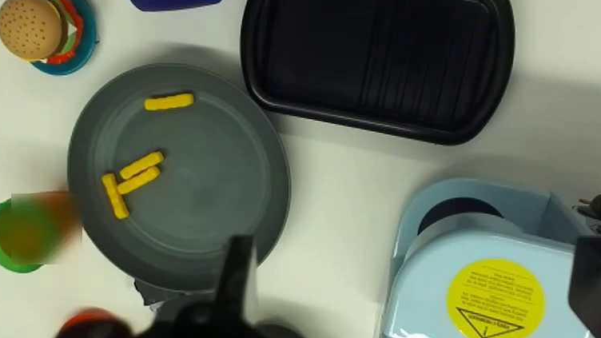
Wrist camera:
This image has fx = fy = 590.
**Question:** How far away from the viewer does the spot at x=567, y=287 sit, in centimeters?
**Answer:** 39.5 cm

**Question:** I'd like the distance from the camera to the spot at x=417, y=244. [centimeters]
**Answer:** 43.4 cm

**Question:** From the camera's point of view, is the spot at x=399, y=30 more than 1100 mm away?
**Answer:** Nope

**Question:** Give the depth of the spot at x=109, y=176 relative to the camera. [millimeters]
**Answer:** 661 mm

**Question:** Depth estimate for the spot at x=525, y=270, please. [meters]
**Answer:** 0.397 m

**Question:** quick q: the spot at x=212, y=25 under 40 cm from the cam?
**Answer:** Nope

